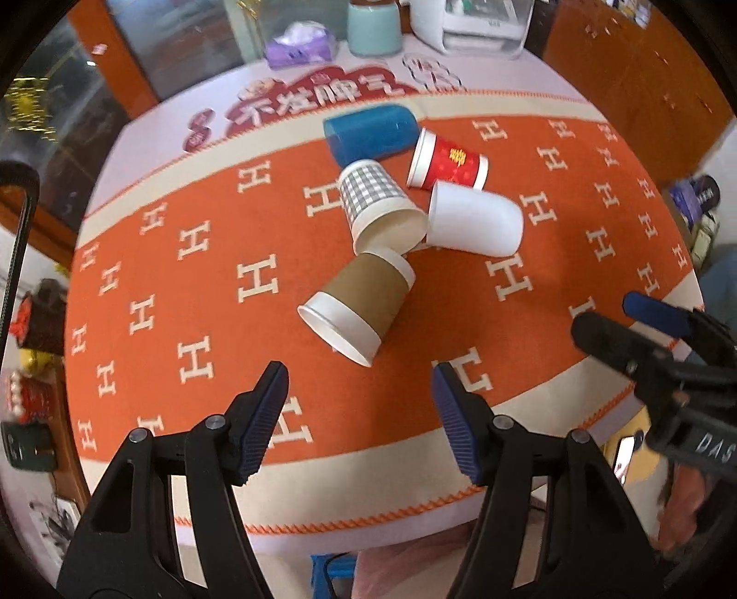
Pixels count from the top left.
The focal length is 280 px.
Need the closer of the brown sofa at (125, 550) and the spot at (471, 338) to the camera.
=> not found
Check whether the camera can see a white cup.
=> yes
Give the pixel coordinates of a blue cup.
=> (369, 132)
Give a pixel on a red cup, and its distance along the optical axis in cm.
=> (448, 161), 31.7 centimeters
What's the depth to the spot at (336, 94)? (Unit: cm)
=> 53.8 centimeters
